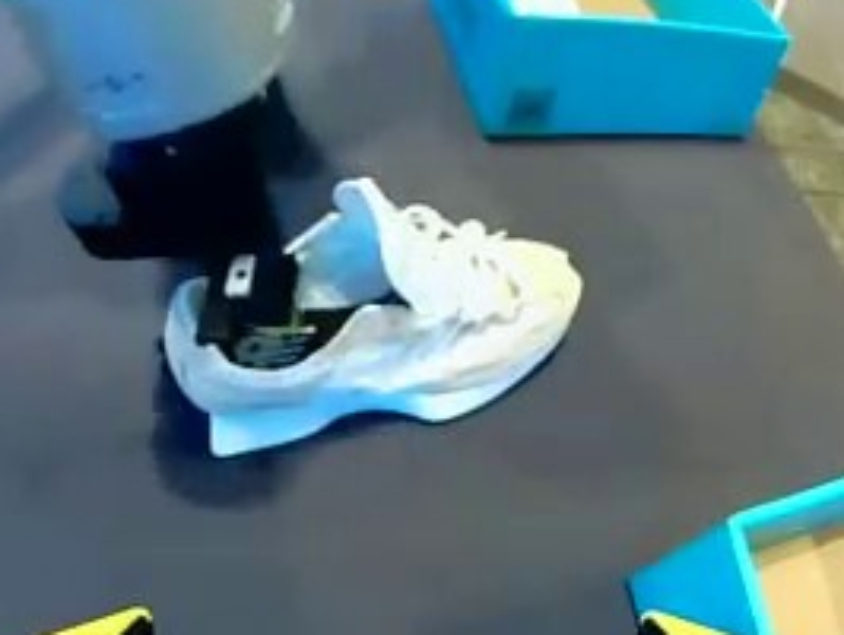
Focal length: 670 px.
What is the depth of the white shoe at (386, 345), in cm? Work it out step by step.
Actual span ≈ 14.8 cm
Edge pixels: (320, 219), (423, 416)
Span in the image = √((423 − 320)² + (416 − 219)²) = 222 px
Depth = focal length × actual span / span in the image = 670 × 14.8 / 222 = 44.7 cm
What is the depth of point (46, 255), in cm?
51.5
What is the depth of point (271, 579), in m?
0.41
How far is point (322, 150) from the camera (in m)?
0.58
